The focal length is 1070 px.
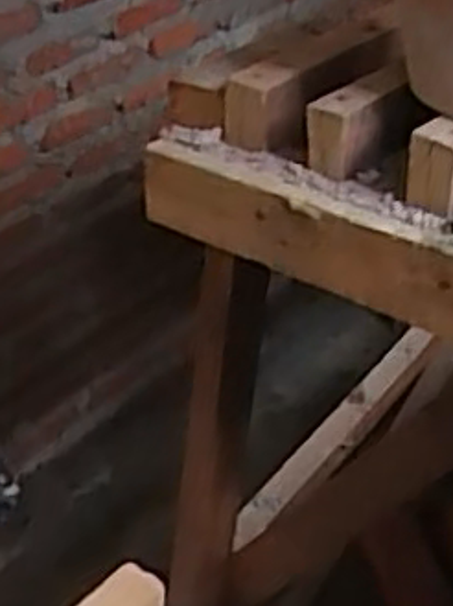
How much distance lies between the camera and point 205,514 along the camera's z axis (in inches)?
41.08

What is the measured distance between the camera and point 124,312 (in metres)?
2.198

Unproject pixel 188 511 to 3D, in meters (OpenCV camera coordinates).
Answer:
(-0.036, 0.201, 1.052)

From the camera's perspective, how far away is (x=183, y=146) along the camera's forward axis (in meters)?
0.792

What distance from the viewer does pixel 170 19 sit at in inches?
80.67

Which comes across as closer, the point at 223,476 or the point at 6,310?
the point at 223,476

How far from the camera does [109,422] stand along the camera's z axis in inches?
89.09

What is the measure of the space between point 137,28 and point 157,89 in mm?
149

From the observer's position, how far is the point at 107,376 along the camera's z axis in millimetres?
2218

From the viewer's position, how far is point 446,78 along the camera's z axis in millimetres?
681

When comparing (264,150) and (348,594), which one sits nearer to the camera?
(264,150)

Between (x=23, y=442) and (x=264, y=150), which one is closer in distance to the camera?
(x=264, y=150)

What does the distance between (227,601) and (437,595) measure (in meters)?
1.139

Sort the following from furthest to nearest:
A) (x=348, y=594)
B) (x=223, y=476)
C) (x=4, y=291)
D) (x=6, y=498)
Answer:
(x=348, y=594) → (x=4, y=291) → (x=6, y=498) → (x=223, y=476)

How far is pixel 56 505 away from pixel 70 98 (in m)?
0.872

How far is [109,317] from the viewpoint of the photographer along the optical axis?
2.172 meters

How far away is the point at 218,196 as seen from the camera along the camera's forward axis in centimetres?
75.0

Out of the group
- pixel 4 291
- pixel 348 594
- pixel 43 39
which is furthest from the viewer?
pixel 348 594

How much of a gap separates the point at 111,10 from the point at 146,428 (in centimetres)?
89.6

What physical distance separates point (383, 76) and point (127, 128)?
133.4 cm

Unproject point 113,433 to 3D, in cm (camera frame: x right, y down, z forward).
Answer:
(-23.7, 27.4, 228.1)

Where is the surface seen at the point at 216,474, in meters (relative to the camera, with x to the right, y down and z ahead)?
(-0.009, 0.161, 1.016)

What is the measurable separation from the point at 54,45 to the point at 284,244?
117.9 centimetres
